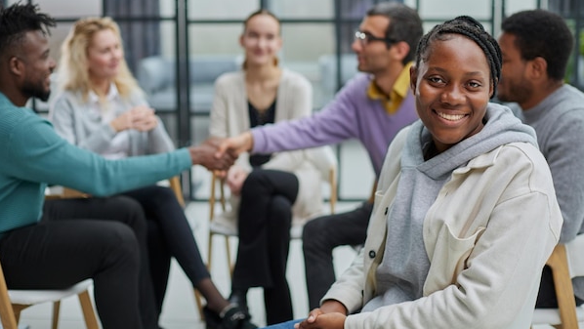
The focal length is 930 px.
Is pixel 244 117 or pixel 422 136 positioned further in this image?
pixel 244 117

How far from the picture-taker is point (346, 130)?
11.6 feet

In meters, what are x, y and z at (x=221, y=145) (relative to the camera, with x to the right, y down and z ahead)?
(-0.27, -0.07, 3.55)

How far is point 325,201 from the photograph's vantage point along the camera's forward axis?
572 cm

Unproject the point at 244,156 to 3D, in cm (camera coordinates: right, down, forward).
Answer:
(-21, -3, 410)

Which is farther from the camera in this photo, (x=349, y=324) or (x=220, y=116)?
(x=220, y=116)

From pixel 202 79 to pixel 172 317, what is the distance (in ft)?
6.89

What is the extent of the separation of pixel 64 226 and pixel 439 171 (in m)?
1.42

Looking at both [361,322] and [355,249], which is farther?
[355,249]

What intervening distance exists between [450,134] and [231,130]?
7.52 ft

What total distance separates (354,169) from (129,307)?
3.25 metres

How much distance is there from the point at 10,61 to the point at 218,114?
1297 millimetres

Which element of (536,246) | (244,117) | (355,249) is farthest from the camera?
(244,117)

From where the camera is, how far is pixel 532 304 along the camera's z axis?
188cm

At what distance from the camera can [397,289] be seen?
2.02 metres

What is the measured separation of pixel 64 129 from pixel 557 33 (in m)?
2.06

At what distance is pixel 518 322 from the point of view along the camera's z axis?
1.85 meters

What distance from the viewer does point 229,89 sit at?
418cm

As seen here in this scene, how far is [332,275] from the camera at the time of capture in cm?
314

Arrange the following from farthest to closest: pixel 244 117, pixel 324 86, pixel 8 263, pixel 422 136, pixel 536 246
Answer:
pixel 324 86, pixel 244 117, pixel 8 263, pixel 422 136, pixel 536 246

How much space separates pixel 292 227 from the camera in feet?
11.9

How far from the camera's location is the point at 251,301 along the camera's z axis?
13.7ft

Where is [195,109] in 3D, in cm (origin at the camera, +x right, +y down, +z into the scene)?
(-59, -33, 568)
